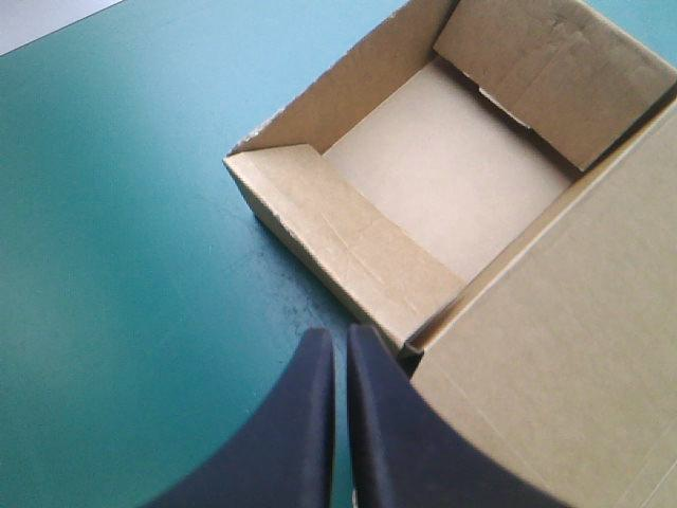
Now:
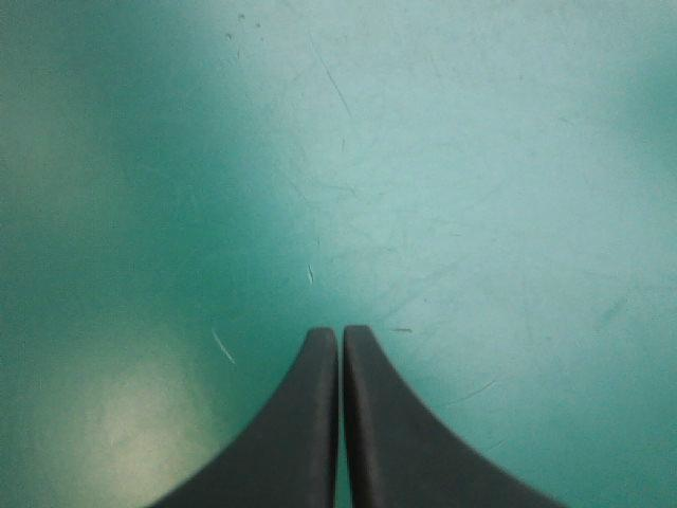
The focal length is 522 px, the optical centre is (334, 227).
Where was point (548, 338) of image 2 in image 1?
out of view
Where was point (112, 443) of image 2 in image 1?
out of view
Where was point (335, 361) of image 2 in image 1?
on the gripper
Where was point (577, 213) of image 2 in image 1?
out of view
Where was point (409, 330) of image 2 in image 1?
out of view
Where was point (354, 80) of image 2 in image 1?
hidden
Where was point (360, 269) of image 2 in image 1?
out of view
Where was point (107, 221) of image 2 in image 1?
out of view
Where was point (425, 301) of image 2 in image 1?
out of view
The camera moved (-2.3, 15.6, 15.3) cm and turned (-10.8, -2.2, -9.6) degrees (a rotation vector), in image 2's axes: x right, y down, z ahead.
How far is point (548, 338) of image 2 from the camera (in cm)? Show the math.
In image 1: out of view, so can't triangulate
Depth by eye ≈ 24.1 cm
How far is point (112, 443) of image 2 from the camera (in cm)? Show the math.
In image 1: out of view, so can't triangulate
Depth by eye ≈ 23.6 cm
